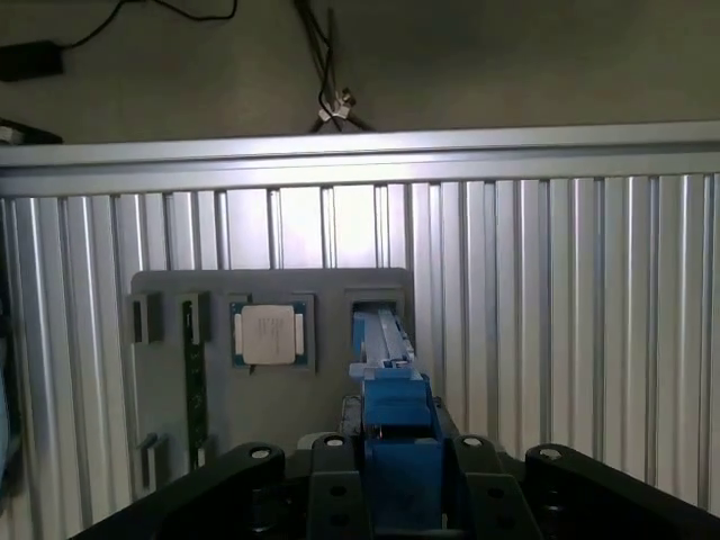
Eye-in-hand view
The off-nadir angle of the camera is 2°.
